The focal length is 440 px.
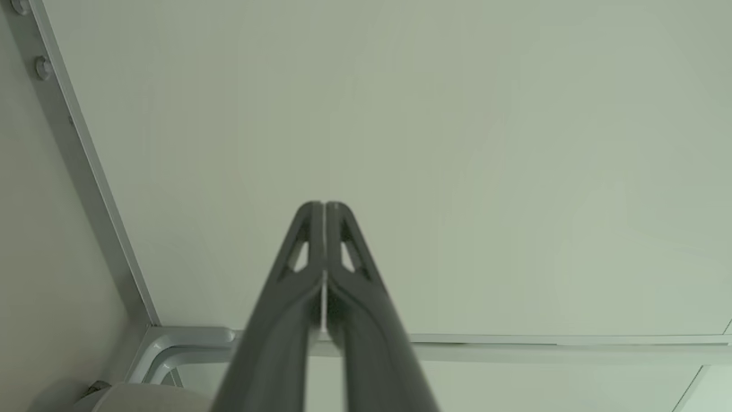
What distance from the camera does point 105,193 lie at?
2.289ft

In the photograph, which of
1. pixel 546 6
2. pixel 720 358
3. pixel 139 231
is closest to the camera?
pixel 546 6

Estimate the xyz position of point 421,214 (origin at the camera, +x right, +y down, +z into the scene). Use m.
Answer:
(0.088, 0.012, 0.726)

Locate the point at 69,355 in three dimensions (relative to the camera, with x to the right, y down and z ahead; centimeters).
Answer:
(-50.9, 25.9, 69.5)

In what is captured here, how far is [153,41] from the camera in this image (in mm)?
565

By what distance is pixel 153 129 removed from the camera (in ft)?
2.090

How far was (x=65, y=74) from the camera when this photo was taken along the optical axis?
586 mm

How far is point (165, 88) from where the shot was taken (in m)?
0.601

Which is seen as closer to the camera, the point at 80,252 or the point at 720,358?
the point at 80,252

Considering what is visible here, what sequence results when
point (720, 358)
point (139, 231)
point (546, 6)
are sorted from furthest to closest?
point (720, 358) > point (139, 231) > point (546, 6)

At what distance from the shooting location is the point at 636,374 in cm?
90.7

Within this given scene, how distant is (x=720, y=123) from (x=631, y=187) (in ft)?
0.438

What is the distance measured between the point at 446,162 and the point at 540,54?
19.0cm

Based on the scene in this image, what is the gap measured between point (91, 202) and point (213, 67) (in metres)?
0.392

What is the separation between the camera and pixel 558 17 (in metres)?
0.554

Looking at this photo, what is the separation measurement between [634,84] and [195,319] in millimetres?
842

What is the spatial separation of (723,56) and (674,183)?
18.5 centimetres

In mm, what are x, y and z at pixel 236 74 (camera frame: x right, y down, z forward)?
(-182, -186, 594)

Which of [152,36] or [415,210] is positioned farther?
[415,210]

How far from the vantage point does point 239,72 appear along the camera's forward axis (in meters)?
0.593

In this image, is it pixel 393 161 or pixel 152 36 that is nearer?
pixel 152 36

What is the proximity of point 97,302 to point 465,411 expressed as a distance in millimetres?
794

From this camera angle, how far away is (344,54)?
582mm
